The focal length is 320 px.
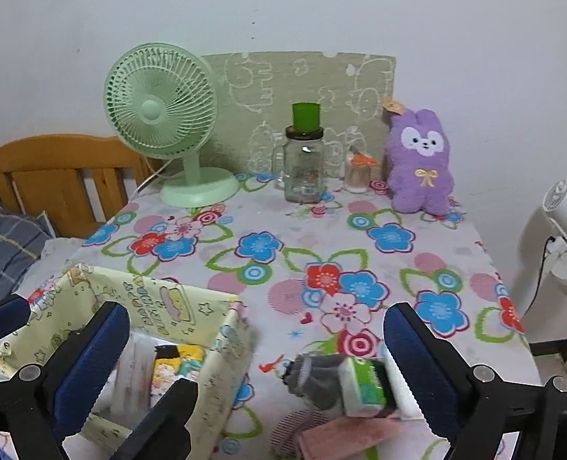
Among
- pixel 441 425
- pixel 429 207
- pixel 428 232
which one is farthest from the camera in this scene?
pixel 429 207

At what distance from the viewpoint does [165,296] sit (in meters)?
0.29

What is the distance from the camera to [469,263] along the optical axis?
450mm

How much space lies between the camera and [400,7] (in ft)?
1.66

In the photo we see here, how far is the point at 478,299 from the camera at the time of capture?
0.38m

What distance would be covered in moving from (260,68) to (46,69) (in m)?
0.66

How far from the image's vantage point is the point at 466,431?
54mm

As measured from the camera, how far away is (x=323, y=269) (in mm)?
454

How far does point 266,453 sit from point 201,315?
145mm

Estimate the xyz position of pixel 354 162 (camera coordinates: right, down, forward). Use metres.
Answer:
(0.141, -0.130, 0.606)

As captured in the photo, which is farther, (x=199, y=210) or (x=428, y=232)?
(x=199, y=210)

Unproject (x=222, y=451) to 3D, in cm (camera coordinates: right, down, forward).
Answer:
(-5.0, 20.1, 23.3)

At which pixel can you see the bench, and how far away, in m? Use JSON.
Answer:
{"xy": [455, 275], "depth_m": 0.427}

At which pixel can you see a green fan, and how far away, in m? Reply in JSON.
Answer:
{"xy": [165, 115], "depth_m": 0.475}

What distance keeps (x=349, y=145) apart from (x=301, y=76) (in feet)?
0.61

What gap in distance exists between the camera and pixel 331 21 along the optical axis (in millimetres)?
551

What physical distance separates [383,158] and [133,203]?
1.857ft

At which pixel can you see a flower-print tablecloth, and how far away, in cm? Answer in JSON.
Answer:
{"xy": [362, 255], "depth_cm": 47.9}

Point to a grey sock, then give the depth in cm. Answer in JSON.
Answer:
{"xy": [310, 379], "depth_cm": 26.7}

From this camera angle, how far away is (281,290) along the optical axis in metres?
0.42

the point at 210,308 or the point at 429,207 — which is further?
the point at 429,207
